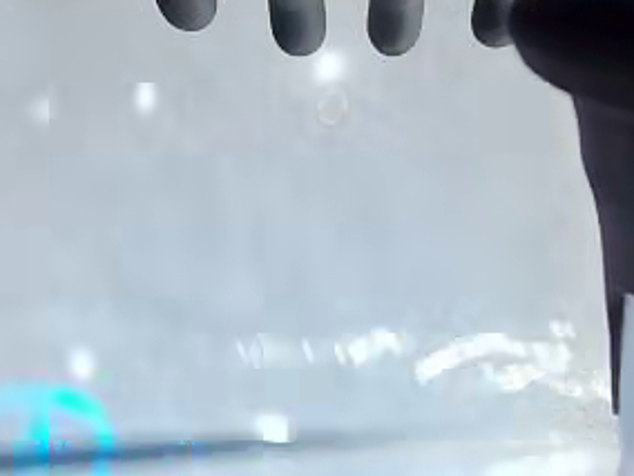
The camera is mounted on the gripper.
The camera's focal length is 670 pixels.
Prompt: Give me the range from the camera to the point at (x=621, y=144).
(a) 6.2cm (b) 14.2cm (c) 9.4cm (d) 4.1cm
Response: a

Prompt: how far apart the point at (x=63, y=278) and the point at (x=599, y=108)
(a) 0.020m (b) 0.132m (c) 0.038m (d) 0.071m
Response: b

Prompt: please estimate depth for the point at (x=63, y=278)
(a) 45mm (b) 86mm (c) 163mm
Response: c

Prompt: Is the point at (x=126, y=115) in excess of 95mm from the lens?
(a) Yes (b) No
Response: a

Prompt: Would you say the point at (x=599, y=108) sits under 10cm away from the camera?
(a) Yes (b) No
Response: a

